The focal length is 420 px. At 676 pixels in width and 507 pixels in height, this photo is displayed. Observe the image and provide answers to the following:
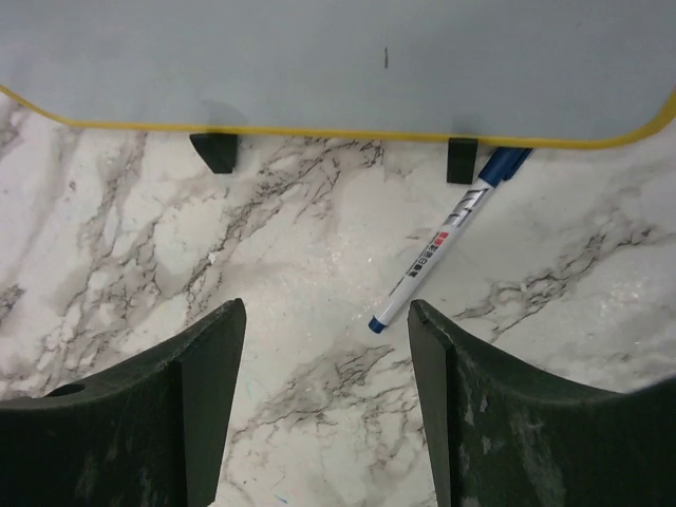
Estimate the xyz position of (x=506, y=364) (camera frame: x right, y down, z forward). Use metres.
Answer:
(0.036, 0.024, 0.091)

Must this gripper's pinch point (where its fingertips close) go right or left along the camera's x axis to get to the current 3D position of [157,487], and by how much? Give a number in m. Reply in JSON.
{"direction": "left", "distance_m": 0.030}

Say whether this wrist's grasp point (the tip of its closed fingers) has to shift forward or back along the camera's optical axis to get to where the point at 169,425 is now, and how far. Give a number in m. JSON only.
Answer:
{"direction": "back", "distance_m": 0.065}

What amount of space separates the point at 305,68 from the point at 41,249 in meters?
0.284

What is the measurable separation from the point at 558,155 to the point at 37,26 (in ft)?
0.817

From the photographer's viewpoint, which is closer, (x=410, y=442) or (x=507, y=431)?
(x=507, y=431)

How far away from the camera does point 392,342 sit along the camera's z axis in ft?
0.787

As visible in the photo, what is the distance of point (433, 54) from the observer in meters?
0.146

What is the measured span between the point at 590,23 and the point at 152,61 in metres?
0.176

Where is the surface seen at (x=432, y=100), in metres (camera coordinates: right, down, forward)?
(0.038, -0.065, 0.172)

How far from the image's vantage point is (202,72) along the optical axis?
0.616 ft

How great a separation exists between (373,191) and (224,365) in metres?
0.142

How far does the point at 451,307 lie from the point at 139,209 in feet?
0.726

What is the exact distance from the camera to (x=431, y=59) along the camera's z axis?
149 mm

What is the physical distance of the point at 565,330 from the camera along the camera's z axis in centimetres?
20.9

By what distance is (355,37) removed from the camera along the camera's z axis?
14.7cm

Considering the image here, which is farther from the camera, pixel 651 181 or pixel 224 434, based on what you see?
pixel 651 181

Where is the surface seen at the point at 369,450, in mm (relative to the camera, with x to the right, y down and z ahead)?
(17, 118, 251)

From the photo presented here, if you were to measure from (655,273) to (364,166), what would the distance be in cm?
15.4

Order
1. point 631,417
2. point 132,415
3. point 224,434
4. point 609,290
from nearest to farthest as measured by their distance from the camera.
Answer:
point 631,417 → point 132,415 → point 224,434 → point 609,290

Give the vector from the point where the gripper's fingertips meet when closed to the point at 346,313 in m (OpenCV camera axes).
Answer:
(0.009, 0.014, 0.098)

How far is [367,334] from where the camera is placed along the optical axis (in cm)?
24.4

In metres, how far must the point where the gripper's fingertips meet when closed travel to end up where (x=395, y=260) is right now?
0.095

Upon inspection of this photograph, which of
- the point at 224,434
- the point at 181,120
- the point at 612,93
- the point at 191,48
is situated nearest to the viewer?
the point at 224,434

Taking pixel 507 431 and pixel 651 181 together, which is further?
pixel 651 181

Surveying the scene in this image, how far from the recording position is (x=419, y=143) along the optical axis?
224mm

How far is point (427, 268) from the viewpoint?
22.9 centimetres
